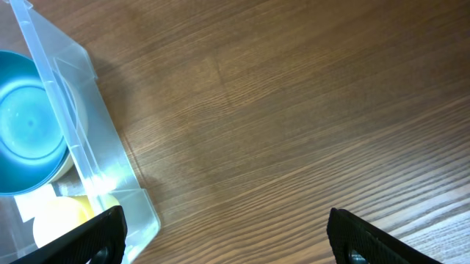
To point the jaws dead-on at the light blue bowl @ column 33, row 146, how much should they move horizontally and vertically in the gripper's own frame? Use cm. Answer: left by 31.9 centimetres and down by 10.6 centimetres
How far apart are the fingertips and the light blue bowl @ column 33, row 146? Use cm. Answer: around 42.3 centimetres
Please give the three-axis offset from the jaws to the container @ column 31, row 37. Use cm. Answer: left by 23.3 centimetres, up by 5.7 centimetres and forward by 21.9 centimetres
